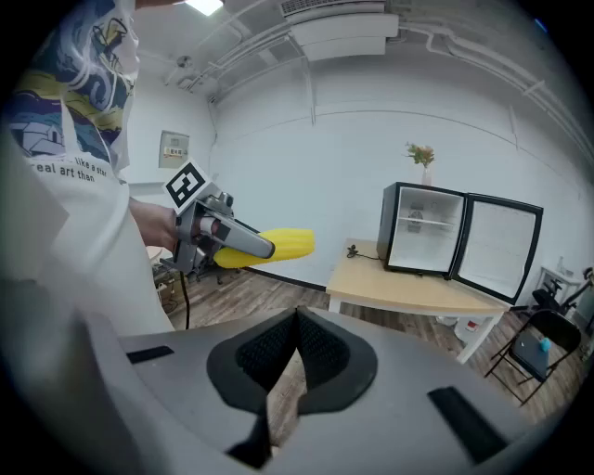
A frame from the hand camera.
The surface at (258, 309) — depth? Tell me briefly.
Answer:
The surface at (258, 309) sits 141.6 centimeters from the camera.
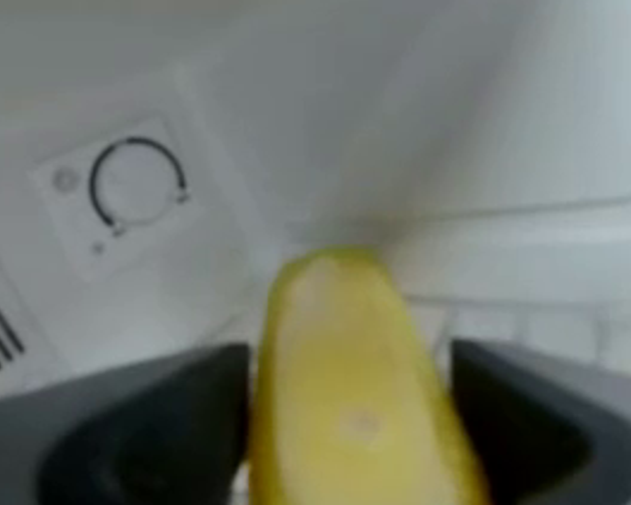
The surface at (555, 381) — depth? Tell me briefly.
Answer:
The surface at (555, 381) sits 6.3 centimeters from the camera.
